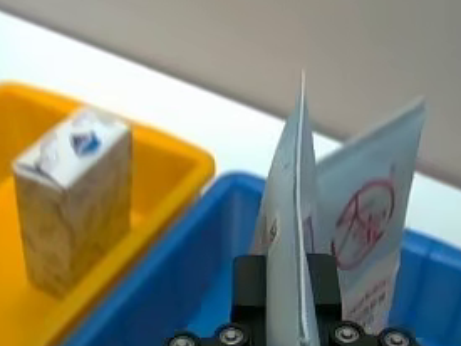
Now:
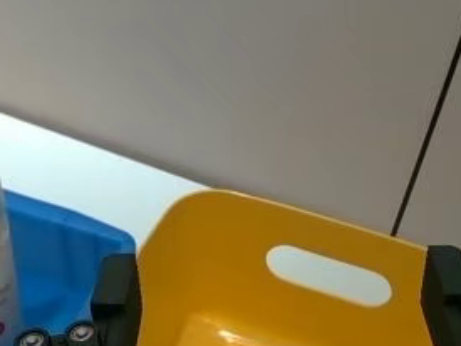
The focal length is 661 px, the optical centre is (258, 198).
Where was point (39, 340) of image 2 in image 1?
on the gripper
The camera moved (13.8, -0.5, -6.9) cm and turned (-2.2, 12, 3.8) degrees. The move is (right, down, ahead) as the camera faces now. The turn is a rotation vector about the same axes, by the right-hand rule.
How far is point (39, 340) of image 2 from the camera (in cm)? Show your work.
Match in image 1: it moves with the camera, so can't triangulate
Depth by eye ≈ 14.9 cm
